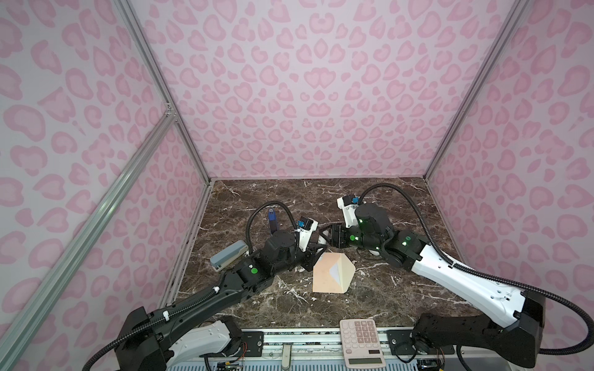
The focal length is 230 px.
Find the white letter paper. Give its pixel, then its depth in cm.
(333, 270), 91.1 cm
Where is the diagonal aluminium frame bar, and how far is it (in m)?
(76, 256), 0.538 m
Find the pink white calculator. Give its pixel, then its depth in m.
(361, 348), 0.722 m
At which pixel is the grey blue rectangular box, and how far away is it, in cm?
(217, 262), 87.6 cm
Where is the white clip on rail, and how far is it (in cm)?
(286, 356), 69.6 cm
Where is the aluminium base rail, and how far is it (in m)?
(311, 349), 0.744 m
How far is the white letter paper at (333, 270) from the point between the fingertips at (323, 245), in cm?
23.2
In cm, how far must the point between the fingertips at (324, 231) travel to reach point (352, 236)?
12.5
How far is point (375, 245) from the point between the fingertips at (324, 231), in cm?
19.3
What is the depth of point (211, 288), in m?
0.493
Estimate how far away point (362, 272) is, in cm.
90.4
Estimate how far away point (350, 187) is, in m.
1.185
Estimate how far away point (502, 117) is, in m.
0.806
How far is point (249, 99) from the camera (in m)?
0.947
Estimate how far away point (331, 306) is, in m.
0.826
